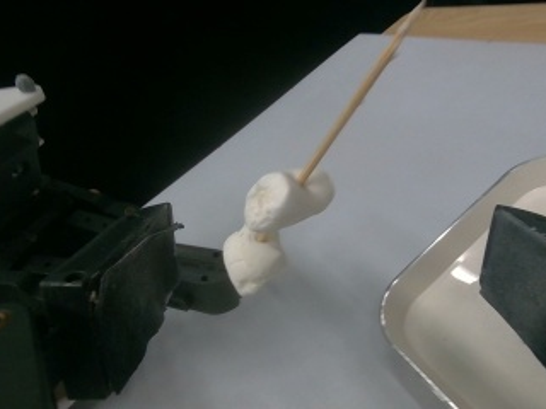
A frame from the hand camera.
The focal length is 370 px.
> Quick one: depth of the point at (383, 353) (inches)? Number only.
7.8
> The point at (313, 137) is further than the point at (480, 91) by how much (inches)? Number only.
3.3
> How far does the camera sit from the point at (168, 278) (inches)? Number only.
3.5
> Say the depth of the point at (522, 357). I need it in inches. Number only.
6.4
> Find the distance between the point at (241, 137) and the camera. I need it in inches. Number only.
18.7
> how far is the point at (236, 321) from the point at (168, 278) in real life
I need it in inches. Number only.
7.5
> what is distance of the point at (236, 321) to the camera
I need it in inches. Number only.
10.6
